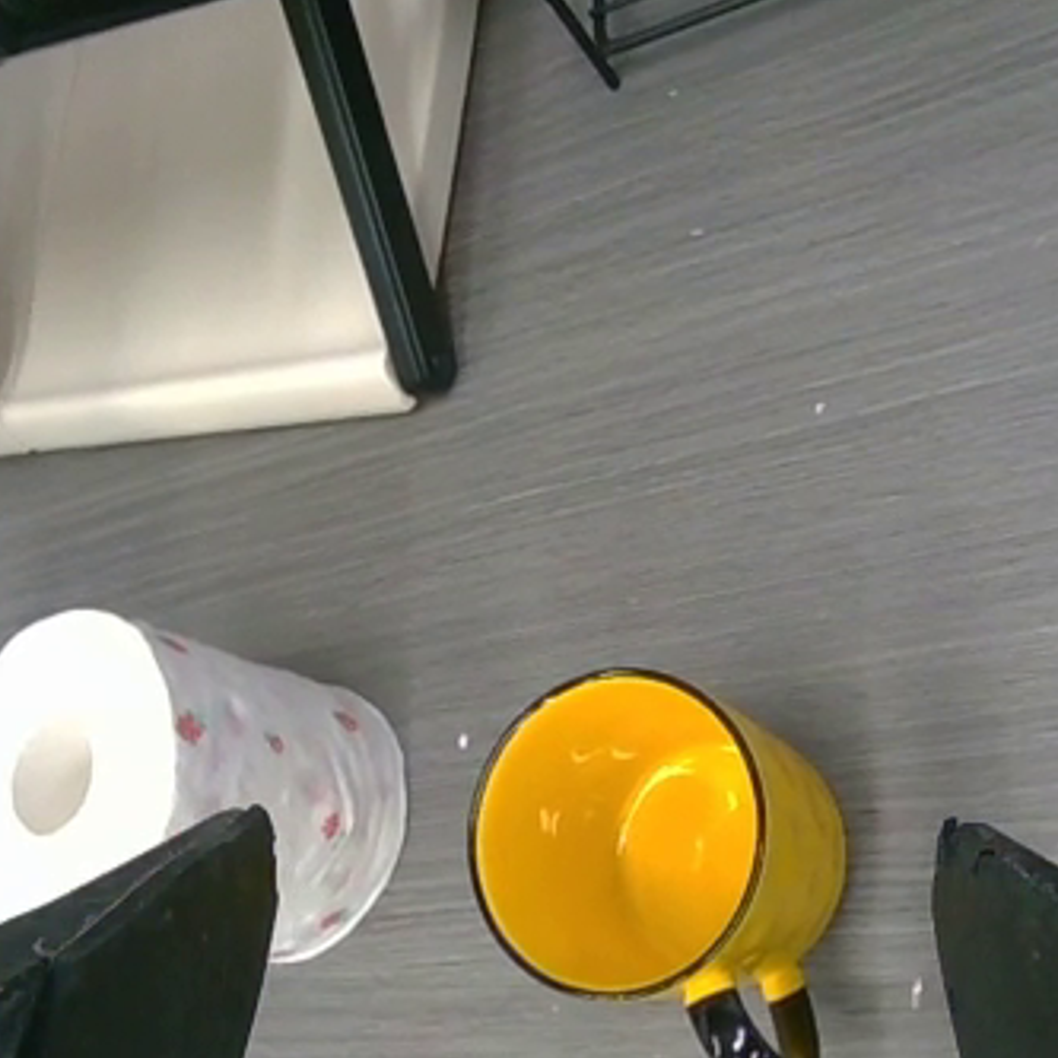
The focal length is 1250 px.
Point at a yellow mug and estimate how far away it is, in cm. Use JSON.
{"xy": [659, 849], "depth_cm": 40.1}
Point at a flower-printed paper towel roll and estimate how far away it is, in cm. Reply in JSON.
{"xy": [109, 732], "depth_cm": 37.7}
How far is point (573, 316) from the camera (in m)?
0.475
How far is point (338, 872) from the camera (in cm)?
43.5
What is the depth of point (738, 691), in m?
0.414
